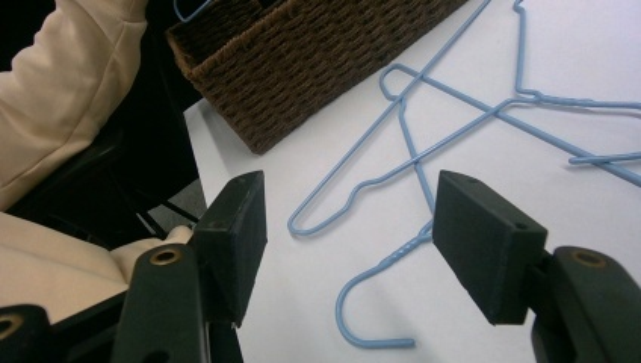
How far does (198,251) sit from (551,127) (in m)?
0.265

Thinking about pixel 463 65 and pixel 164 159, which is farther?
pixel 164 159

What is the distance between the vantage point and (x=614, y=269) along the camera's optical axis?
0.207 feet

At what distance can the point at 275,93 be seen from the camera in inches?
14.14

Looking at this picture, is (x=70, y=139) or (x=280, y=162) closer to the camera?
(x=280, y=162)

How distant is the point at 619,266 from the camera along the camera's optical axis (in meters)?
0.064

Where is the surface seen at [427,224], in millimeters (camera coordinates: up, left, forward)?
(-32, -78, 238)

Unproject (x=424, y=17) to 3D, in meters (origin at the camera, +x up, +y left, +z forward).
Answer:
(0.190, -0.121, 0.379)

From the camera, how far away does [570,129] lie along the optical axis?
23.2 centimetres

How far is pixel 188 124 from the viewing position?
1.761 ft

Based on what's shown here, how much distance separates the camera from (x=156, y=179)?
134.2 cm

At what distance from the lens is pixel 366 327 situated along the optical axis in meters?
0.214

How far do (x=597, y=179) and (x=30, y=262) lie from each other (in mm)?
467

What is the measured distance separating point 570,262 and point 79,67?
0.528m

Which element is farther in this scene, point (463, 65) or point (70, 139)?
point (70, 139)

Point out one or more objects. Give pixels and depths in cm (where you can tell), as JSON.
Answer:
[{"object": "cream sleeve", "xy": [83, 83], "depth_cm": 42.5}, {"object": "hanger hook", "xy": [339, 304]}]

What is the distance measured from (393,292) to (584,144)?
0.538 ft

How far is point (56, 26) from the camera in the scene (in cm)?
40.4
